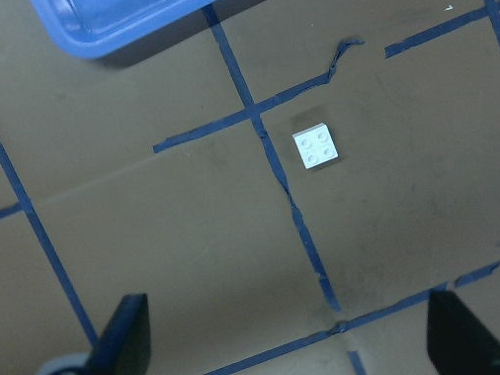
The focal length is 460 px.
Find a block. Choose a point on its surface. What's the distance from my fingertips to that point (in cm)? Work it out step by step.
Where the fingertips would meet: pixel (285, 303), depth ≈ 16.0 cm
Block: pixel (316, 147), depth ≈ 42.4 cm
Ahead = object depth − fingertip depth = 42.4 − 16.0 = 26.4 cm
Right of the fingertips ≈ 4.8 cm
Down from the fingertips ≈ -4.8 cm
Distance = √(ahead² + right² + down²) = √(26.4² + 4.8² + (-4.8)²) = 27.3 cm
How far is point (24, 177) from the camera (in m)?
0.446
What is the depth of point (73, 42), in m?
0.397
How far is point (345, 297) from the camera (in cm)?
45.9
